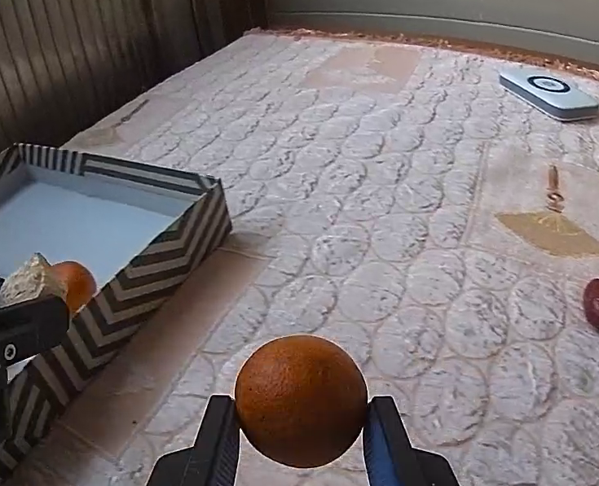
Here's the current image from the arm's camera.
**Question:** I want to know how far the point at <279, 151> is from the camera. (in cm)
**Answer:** 36.8 cm.

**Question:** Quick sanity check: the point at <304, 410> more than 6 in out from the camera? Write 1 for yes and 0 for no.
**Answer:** 0

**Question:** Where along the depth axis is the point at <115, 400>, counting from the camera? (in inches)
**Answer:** Roughly 8.1 in.

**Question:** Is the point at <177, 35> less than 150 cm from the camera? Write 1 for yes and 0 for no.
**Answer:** 1

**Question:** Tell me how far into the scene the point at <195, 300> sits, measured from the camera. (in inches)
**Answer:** Depth: 9.9 in.

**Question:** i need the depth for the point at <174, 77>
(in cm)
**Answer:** 54.9 cm.

